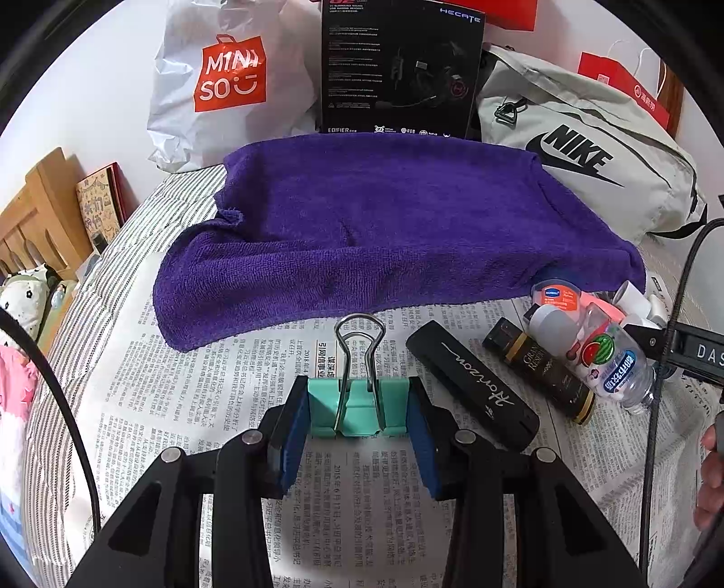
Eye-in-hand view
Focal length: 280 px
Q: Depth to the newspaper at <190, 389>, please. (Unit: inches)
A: 5 inches.
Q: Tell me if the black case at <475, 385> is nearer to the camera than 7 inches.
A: Yes.
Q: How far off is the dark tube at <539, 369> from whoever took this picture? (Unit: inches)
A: 5 inches.
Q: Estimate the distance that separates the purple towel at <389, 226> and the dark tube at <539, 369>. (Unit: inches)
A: 5 inches.
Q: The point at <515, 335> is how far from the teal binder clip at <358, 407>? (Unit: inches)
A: 4 inches.
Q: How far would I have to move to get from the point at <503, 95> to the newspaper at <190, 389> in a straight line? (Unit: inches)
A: 19 inches.
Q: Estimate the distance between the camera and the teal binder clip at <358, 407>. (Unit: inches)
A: 4 inches.
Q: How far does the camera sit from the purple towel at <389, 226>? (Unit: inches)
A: 8 inches.
